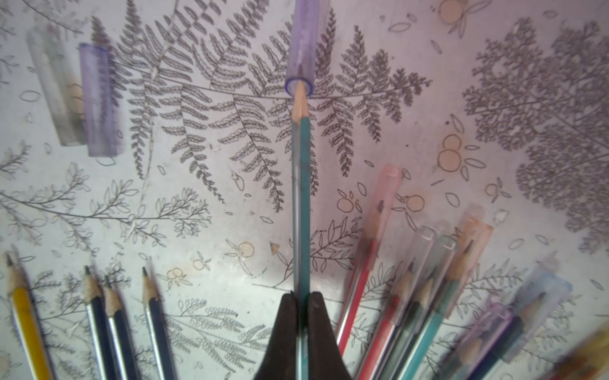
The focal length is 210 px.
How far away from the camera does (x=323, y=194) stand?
4.18 inches

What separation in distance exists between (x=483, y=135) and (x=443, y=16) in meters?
0.052

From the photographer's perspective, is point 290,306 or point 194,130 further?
point 194,130

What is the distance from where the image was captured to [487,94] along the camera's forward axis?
96 mm

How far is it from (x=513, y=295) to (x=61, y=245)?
9.55 inches

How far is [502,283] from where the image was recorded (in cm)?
10.9

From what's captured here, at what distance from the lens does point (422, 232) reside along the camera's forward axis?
0.107 m

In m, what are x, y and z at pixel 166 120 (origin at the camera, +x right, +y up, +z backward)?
(-0.065, 0.030, -0.105)

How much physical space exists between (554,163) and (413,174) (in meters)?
0.064

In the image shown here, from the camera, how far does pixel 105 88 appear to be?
0.099 meters

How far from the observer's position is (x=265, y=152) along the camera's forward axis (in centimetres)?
10.5

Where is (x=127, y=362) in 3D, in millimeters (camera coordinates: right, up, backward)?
(-99, -94, -123)

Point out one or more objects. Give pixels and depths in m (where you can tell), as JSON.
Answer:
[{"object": "teal pencil", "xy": [305, 204]}, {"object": "purple cover", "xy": [305, 43], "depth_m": 0.092}]

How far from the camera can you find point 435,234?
0.107m

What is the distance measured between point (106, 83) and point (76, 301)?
0.378 ft

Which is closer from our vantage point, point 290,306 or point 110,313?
point 290,306

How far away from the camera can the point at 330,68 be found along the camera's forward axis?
98 mm
